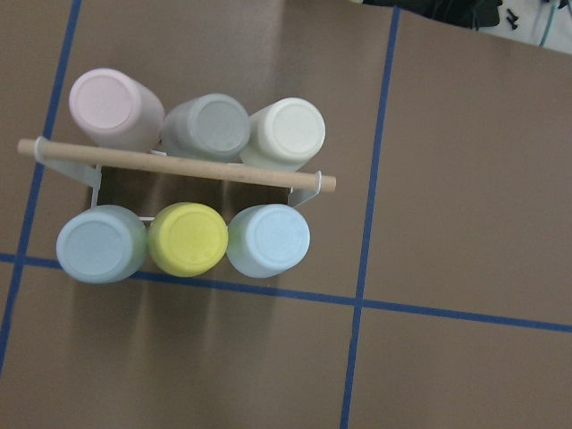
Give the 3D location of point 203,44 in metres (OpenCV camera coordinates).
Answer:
(-0.105, -0.211, 0.517)

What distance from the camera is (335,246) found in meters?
0.522

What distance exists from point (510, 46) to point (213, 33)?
419 mm

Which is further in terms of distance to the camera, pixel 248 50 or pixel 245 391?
pixel 248 50

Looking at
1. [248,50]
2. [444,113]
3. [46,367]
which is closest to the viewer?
[46,367]

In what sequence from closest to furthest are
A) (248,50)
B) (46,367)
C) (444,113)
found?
(46,367) < (248,50) < (444,113)

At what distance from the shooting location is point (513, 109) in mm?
582

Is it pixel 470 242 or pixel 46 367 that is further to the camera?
pixel 470 242

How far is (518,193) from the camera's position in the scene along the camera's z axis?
0.572 metres

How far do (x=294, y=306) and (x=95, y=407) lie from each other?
0.821ft

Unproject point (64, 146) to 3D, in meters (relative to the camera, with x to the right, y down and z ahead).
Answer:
(-0.171, -0.052, 0.318)

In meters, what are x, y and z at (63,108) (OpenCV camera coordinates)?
(-0.262, -0.123, 0.483)

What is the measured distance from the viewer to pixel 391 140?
0.548 m

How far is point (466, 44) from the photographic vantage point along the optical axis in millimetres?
576

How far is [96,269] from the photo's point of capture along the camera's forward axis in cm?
33.5

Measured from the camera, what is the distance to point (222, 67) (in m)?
0.518

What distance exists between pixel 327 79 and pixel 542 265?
38.9 cm

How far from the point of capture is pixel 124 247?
0.336 meters

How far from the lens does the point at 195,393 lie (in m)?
0.479

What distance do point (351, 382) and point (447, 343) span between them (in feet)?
0.446

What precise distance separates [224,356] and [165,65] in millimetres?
358

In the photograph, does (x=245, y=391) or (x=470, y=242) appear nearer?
(x=245, y=391)

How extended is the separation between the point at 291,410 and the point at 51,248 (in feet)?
1.107
